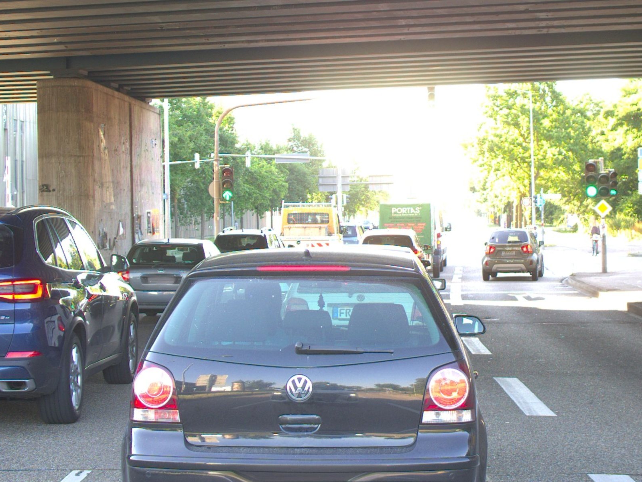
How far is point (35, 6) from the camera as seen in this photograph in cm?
2137

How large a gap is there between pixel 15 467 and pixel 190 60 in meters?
21.5

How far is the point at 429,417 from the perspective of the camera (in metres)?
5.70

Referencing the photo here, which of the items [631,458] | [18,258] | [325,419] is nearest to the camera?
[325,419]

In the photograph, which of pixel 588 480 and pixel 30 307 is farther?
pixel 30 307

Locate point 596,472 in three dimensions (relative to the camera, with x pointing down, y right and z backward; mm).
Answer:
(1501, 1799, -8962)

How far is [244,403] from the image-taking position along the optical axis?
5.56 m

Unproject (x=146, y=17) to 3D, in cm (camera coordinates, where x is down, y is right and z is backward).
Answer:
(-369, -291, -2290)

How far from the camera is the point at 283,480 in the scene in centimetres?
549

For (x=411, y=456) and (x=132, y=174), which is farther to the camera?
(x=132, y=174)

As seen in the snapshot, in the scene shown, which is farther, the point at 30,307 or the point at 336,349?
the point at 30,307

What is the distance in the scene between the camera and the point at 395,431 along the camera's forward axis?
5.53 m

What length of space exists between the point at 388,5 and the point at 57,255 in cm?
1232

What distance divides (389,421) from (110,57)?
2564cm

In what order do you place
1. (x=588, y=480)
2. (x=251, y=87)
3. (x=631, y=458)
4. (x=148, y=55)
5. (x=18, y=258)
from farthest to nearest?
(x=251, y=87)
(x=148, y=55)
(x=18, y=258)
(x=631, y=458)
(x=588, y=480)

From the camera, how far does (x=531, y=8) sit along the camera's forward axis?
2260 centimetres

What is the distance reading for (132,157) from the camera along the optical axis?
3286cm

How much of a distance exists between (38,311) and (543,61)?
22640mm

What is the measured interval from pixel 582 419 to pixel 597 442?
52.8 inches

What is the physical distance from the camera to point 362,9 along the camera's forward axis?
22.3 metres

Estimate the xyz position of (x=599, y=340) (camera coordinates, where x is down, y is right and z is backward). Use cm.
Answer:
(144, 405, -1995)

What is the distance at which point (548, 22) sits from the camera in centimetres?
2436

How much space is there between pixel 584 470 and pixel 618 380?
5.85 m
